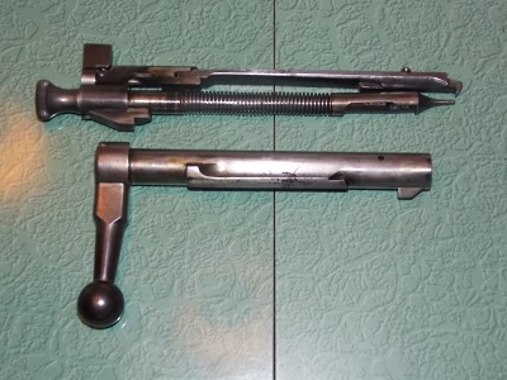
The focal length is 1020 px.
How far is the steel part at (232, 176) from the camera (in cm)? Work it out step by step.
Endpoints: (93, 169), (432, 184)
Actual span ≈ 15.2 cm
Span in pixels = √((432 − 93)² + (184 − 169)²) = 339 px
Distance from the camera = focal length × actual span / span in pixels = 1020 × 15.2 / 339 = 45.7 cm
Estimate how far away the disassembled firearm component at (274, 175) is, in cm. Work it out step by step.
Endpoints: (94, 173), (431, 186)
Actual span ≈ 15.1 cm
Span in pixels = √((431 − 94)² + (186 − 173)²) = 337 px
Distance from the camera = focal length × actual span / span in pixels = 1020 × 15.1 / 337 = 45.7 cm
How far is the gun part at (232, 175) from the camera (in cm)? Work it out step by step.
Endpoints: (95, 175), (430, 188)
Actual span ≈ 15.0 cm
Span in pixels = √((430 − 95)² + (188 − 175)²) = 335 px
Distance from the camera = focal length × actual span / span in pixels = 1020 × 15.0 / 335 = 45.7 cm
